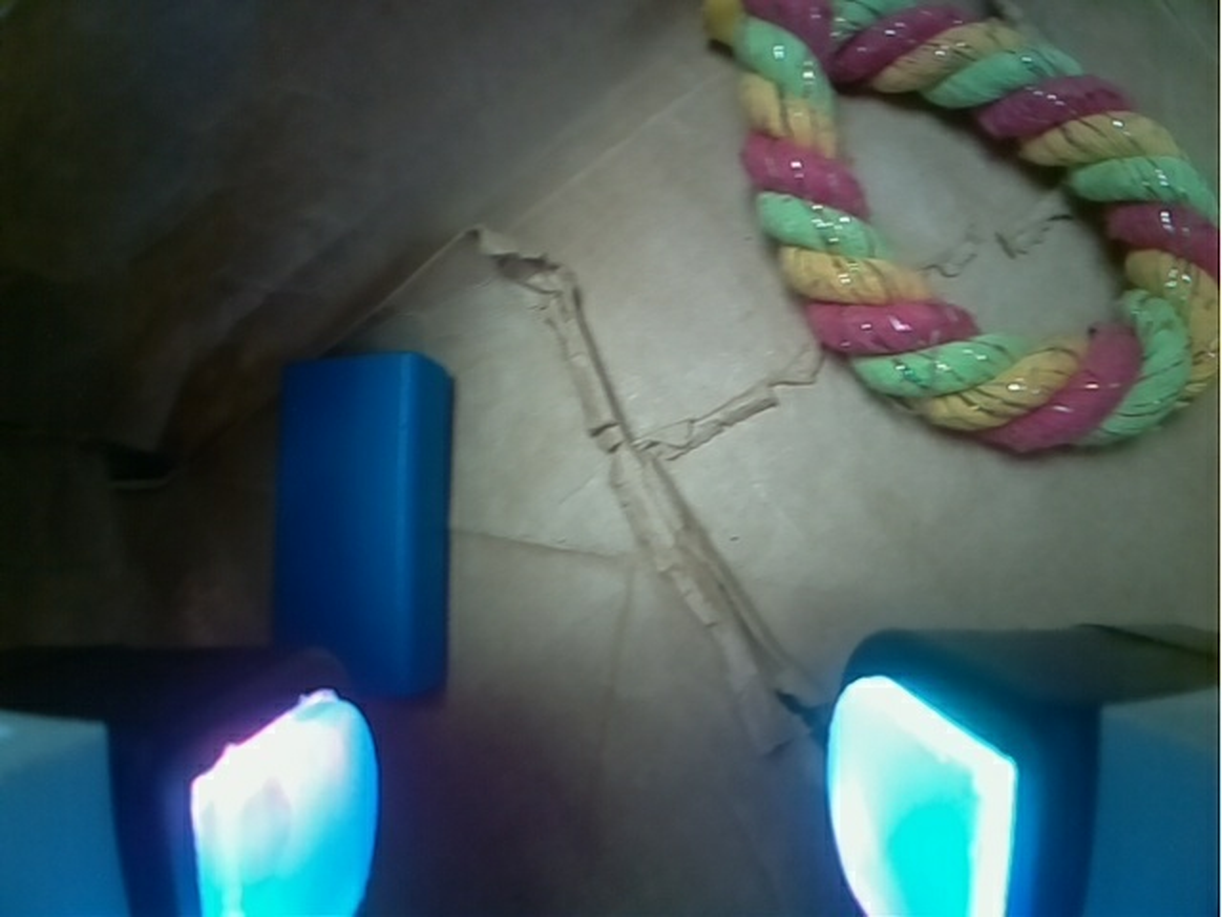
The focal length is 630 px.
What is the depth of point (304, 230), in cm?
13.3
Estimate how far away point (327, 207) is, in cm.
13.2
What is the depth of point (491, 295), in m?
0.132
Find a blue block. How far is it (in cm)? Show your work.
Position in the image: (363, 486)
Edge pixels: (358, 685), (366, 355)
Apparent size = √((366 - 358)² + (685 - 355)²) = 330 px
True size ≈ 6.2 cm
Depth = focal length · true size / apparent size = 630 · 6.2 / 330 = 11.8 cm
